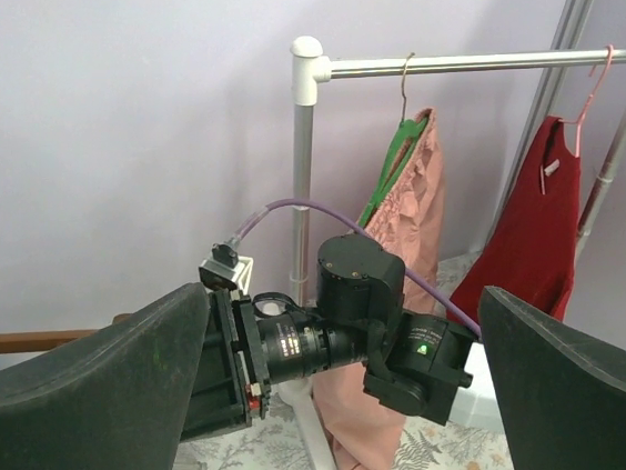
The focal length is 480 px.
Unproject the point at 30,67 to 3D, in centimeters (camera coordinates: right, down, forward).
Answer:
(-31.6, -18.8, 56.0)

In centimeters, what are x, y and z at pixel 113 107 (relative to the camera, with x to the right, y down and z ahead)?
(-24.8, -16.0, 61.8)

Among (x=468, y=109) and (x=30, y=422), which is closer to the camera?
(x=30, y=422)

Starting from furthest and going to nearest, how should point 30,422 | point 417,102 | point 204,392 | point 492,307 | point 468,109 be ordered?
1. point 468,109
2. point 417,102
3. point 204,392
4. point 492,307
5. point 30,422

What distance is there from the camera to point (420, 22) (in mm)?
722

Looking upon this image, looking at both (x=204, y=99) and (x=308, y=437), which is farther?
(x=308, y=437)

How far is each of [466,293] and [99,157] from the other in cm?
62.4

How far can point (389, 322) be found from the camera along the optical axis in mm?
385

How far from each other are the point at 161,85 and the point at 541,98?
2.312ft

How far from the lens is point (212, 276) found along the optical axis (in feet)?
1.473

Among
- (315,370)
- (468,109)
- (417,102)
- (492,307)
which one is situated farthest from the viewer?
(468,109)

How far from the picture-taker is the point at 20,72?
55.9 cm

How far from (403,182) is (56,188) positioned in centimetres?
45.3

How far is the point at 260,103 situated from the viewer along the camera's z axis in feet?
2.281

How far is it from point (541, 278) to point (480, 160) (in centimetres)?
39.7

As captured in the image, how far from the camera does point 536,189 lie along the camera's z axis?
0.718 meters

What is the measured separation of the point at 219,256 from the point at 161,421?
33.5 centimetres

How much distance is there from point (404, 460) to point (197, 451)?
12.17 inches

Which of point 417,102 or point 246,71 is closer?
point 246,71

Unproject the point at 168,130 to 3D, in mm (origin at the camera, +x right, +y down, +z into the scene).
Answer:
(-194, -141, 663)

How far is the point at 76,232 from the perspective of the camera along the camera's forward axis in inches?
27.36

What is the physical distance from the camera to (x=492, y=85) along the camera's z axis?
852mm

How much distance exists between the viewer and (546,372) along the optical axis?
0.096 metres
